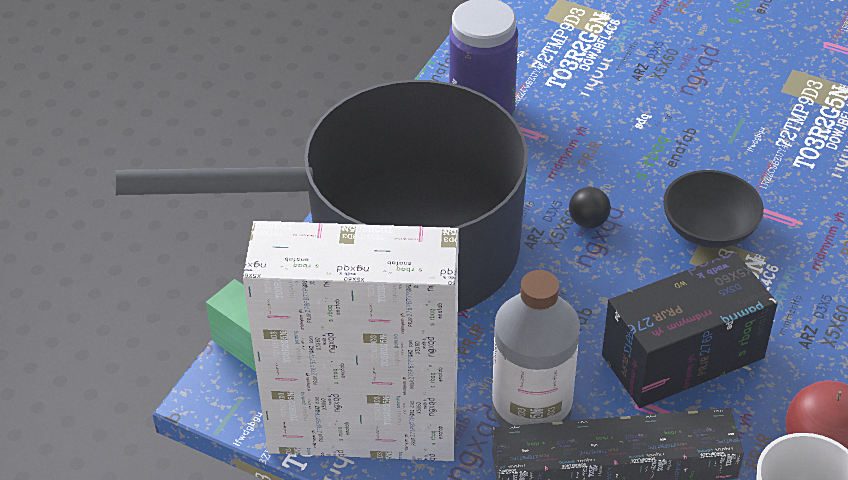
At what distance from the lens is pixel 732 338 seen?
1323 millimetres

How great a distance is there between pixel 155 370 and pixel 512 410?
3.144 feet

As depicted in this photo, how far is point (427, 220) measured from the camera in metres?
1.49

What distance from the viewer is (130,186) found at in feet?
4.37

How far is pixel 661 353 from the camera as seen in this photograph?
4.230 ft

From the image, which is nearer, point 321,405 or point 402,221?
point 321,405

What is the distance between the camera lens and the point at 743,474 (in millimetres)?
1289

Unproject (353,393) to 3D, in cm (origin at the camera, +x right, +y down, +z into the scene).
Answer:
(-5.6, 12.3, 123.9)

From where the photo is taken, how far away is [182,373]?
7.013 ft

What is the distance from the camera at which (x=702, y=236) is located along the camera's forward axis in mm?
1468

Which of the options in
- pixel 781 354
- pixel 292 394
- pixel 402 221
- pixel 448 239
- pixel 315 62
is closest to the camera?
pixel 448 239

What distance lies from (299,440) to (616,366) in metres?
0.28

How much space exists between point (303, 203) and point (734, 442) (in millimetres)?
1197

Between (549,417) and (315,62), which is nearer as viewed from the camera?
(549,417)

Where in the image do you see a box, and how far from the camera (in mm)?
[622,448], 1263 mm

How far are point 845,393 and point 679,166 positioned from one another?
0.35 meters

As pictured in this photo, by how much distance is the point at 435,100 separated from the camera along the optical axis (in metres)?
1.47

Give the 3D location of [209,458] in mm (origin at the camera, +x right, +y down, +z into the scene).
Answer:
(-282, 287, 2041)
